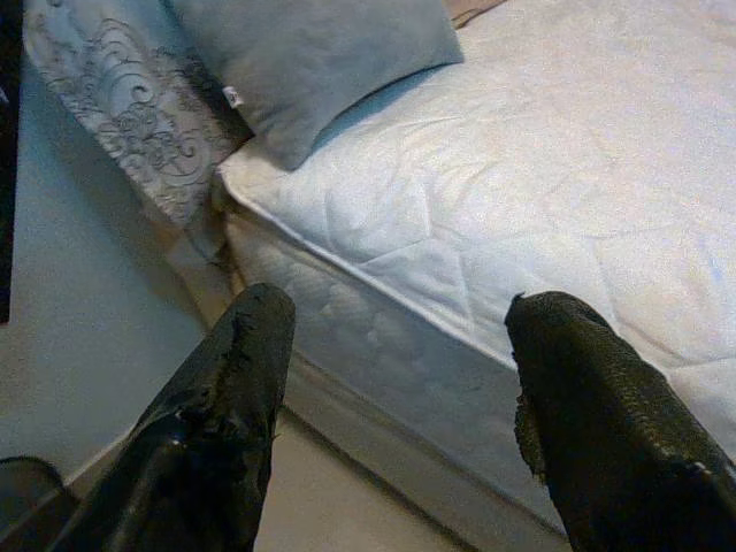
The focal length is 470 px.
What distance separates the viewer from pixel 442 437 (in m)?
0.563

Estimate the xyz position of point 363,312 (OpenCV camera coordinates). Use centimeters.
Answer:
(-0.3, 4.5, 51.8)

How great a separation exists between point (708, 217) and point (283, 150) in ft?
1.420

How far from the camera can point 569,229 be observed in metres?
0.409

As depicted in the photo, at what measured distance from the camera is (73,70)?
0.491m

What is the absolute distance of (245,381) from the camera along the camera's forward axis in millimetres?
69

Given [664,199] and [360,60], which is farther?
[360,60]

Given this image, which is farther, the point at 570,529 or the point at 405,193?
the point at 405,193

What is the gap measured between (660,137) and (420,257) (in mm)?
298

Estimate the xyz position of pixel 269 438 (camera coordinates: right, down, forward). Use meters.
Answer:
(-0.016, 0.027, 0.075)

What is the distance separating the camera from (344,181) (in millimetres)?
519

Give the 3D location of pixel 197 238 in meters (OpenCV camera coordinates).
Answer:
(-0.245, -0.048, 0.667)

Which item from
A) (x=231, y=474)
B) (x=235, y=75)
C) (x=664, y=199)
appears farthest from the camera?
(x=235, y=75)

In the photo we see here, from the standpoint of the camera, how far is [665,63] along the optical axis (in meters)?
0.630

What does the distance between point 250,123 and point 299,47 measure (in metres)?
0.105

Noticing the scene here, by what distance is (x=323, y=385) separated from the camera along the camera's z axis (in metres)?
0.713

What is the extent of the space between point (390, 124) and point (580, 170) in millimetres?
233

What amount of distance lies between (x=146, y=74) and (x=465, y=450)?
1.866ft

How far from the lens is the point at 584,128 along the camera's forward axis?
20.67 inches

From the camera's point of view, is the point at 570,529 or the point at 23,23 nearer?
the point at 570,529

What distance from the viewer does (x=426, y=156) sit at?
0.515 m

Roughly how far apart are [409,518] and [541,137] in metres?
0.654

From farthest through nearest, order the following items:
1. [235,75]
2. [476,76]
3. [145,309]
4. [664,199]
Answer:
[145,309] > [476,76] > [235,75] > [664,199]
